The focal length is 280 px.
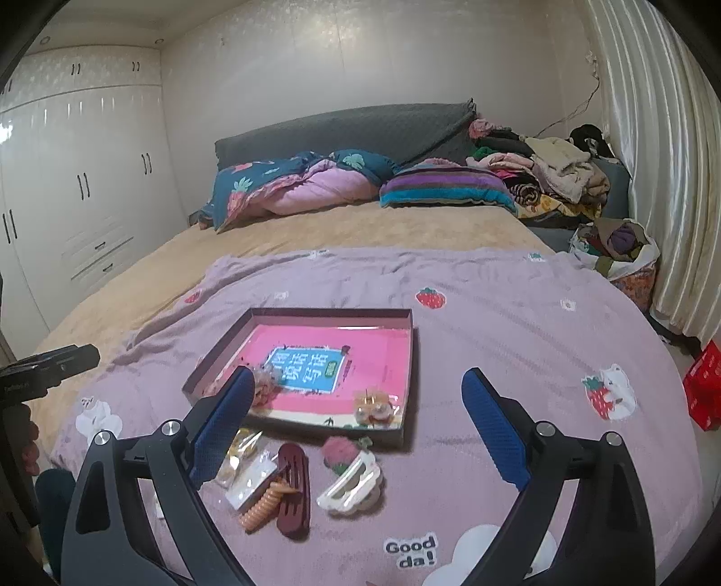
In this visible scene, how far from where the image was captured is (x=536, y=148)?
1.367 meters

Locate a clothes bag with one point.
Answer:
(618, 253)

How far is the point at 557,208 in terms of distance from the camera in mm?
1264

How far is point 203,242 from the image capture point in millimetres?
1204

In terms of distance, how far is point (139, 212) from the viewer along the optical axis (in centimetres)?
188.3

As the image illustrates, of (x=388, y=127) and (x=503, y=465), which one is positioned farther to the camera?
(x=388, y=127)

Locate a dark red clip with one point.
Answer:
[294, 517]

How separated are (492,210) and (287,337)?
990 mm

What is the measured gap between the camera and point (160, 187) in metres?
2.101

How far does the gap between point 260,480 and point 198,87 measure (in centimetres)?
310.1

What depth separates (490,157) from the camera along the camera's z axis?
1.380 m

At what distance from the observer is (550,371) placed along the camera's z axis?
30.4 cm

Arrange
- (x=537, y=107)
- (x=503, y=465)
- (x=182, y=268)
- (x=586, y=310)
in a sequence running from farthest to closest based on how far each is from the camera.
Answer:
(x=537, y=107) → (x=182, y=268) → (x=586, y=310) → (x=503, y=465)

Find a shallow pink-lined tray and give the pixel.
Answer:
(406, 351)

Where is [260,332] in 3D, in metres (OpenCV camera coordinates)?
(-0.182, 0.068, 0.491)

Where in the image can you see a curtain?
[654, 158]

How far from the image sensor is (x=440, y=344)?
39.8 cm

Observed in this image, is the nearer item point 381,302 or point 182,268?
point 381,302

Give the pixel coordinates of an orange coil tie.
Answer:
(264, 503)

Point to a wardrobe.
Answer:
[68,203]

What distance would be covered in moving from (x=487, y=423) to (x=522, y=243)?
31.08 inches

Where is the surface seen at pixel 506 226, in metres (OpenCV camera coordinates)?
(0.520, -0.245, 0.849)

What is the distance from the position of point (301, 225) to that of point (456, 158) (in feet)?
4.419
